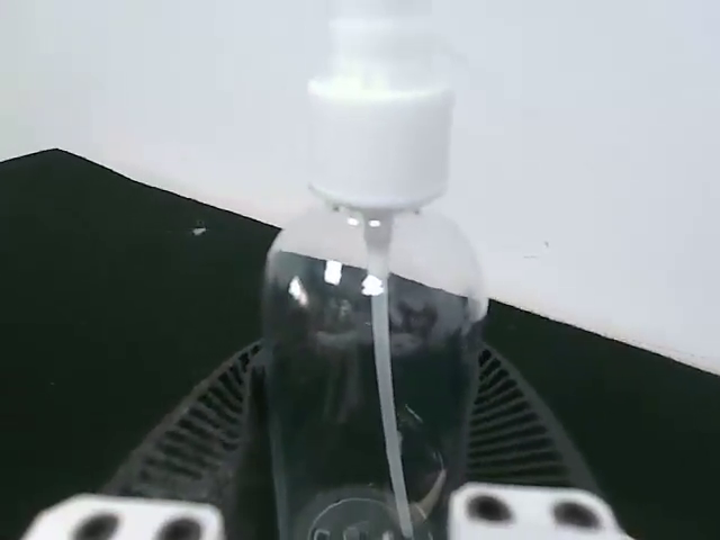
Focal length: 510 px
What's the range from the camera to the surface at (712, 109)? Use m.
0.194 m
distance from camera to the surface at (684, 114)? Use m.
0.199 m
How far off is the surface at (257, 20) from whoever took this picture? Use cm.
25.9 cm
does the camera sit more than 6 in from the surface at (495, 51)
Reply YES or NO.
YES
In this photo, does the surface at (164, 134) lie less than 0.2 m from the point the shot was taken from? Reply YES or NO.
NO
